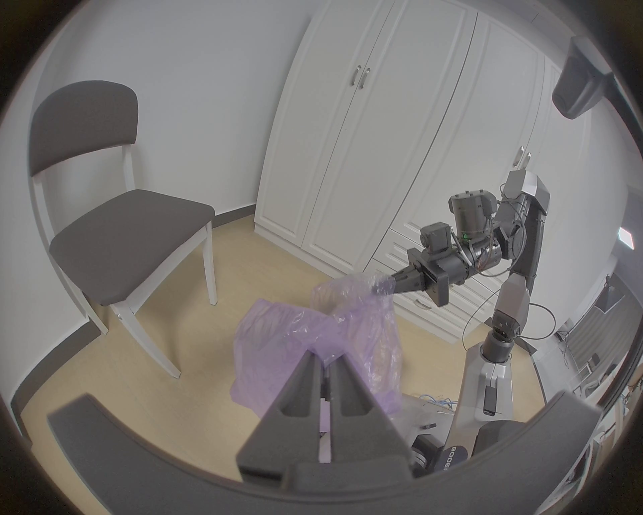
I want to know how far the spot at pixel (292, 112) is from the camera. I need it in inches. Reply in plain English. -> The spot at pixel (292, 112) sits 28.8 inches from the camera.
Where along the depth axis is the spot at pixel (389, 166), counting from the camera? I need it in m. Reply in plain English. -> The spot at pixel (389, 166) appears at a camera distance of 0.682 metres.
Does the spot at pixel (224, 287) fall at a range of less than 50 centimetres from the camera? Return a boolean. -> False
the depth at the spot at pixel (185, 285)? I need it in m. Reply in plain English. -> Along the camera's viewing axis, the spot at pixel (185, 285) is 0.678 metres out.
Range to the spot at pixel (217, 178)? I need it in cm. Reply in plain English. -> Seen from the camera, the spot at pixel (217, 178) lies at a depth of 90.8 centimetres.
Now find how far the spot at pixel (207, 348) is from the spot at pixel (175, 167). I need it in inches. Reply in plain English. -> The spot at pixel (175, 167) and the spot at pixel (207, 348) sit about 32.9 inches from each other.
